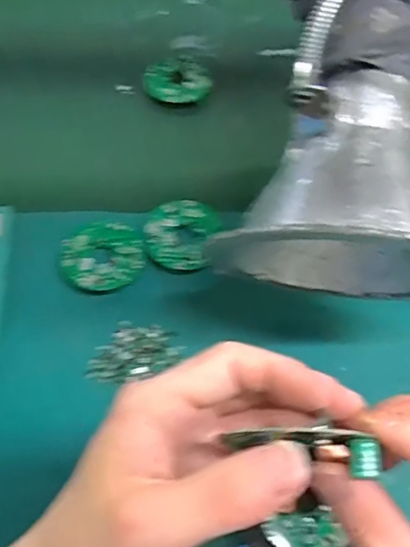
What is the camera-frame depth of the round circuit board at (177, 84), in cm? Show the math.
Edge pixels: (142, 81), (212, 81)
True size across the view ~ 7.1 cm
Size in the image = 212 - 142 = 70 px
Focal length ~ 530 px
Depth = focal length * true size / size in the image = 530 * 7.1 / 70 = 53.8 cm
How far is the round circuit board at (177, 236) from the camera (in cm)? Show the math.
Edge pixels: (142, 227), (222, 227)
True size across the view ~ 6.7 cm
Size in the image = 222 - 142 = 80 px
Depth = focal length * true size / size in the image = 530 * 6.7 / 80 = 44.4 cm
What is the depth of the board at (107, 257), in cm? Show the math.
Edge pixels: (59, 258), (146, 258)
True size across the view ~ 7.2 cm
Size in the image = 146 - 59 = 87 px
Depth = focal length * true size / size in the image = 530 * 7.2 / 87 = 43.9 cm
